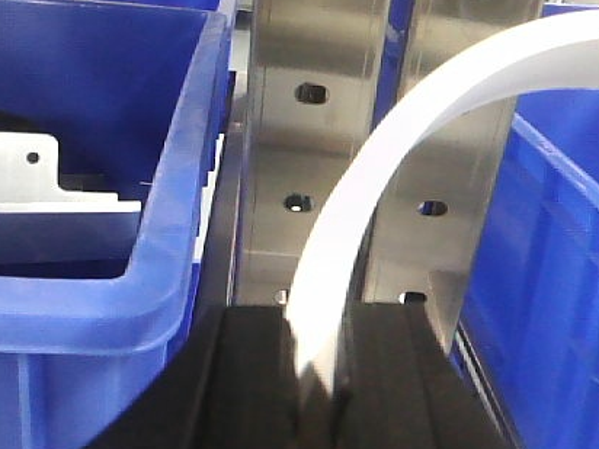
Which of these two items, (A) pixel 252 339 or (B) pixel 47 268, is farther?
(B) pixel 47 268

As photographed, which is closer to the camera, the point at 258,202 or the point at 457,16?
the point at 457,16

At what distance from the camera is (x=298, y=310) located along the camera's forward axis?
11.0 centimetres

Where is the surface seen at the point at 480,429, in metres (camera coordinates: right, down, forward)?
(0.020, 0.023, 0.083)

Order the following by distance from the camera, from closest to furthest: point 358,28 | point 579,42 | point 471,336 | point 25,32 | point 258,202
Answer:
point 579,42 → point 358,28 → point 258,202 → point 471,336 → point 25,32

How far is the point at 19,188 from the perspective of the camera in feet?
0.738

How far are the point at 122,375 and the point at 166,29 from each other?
0.461m

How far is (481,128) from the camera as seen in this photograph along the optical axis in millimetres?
299

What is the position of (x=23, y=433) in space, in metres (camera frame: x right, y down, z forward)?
(-0.084, 0.063, 0.229)

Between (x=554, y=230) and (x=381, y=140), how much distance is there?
0.873 feet

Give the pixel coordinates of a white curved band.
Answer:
(394, 143)

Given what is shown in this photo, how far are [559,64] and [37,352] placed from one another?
0.155 meters

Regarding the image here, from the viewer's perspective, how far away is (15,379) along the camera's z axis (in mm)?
216

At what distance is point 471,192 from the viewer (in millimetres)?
328

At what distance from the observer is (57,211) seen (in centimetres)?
22.5

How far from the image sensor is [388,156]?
0.408 feet

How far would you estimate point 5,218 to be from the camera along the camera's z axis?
220mm

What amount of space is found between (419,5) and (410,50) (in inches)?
0.70
